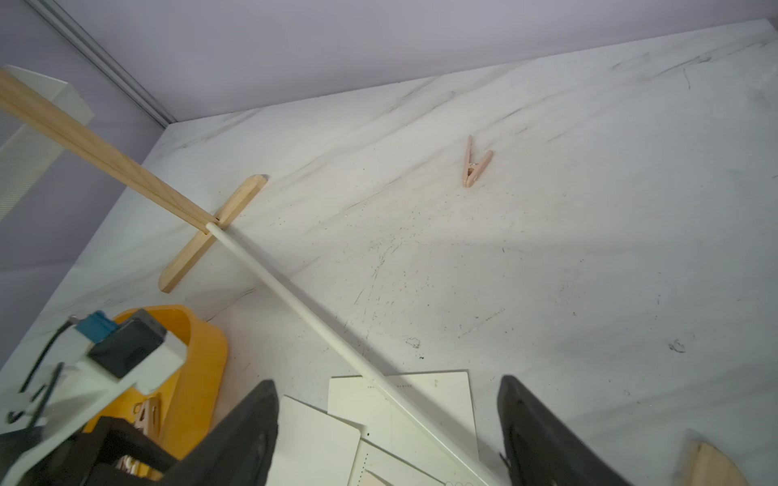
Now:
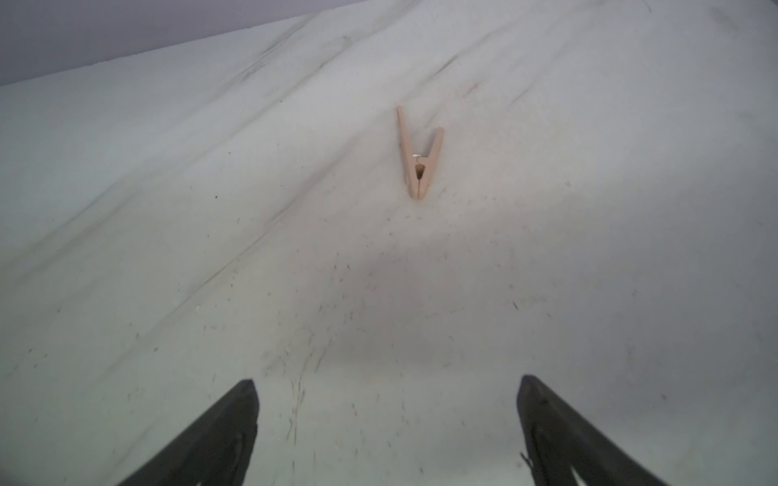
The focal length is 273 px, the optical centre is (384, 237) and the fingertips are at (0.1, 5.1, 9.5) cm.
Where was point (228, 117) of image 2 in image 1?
[377, 131]
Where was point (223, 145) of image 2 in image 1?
[372, 144]
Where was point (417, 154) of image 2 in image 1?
[474, 163]
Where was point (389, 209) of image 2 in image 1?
[448, 190]
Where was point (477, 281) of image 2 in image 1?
[485, 234]
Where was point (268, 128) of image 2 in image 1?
[396, 139]
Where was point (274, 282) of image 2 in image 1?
[382, 212]
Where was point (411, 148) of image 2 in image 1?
[471, 160]
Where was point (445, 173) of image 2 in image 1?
[487, 176]
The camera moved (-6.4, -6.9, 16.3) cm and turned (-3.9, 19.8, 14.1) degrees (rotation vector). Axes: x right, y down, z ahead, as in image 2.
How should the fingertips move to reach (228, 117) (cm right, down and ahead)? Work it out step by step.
Same point in image 1: (377, 131)
Lens distortion: small, but non-square pixels can throw off triangulation
Depth ~ 25.0 cm
Right of the camera ~ -14.3 cm
Down from the camera ~ -10.2 cm
Offset = (right, down, depth) - fingertips = (-14.3, -10.2, 25.0) - (0.1, 5.1, 9.5) = (-14.4, -15.3, 15.5) cm
Would the fingertips close on that exact spot? no
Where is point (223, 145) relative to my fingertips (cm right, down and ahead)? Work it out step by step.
Same point in image 1: (372, 144)
Lens distortion: small, but non-square pixels can throw off triangulation
Depth ~ 23.8 cm
Right of the camera ~ -14.0 cm
Down from the camera ~ -7.5 cm
Offset = (right, down, depth) - fingertips = (-14.0, -7.5, 23.8) - (0.1, 5.1, 9.5) = (-14.1, -12.6, 14.3) cm
Would the fingertips close on that exact spot? no
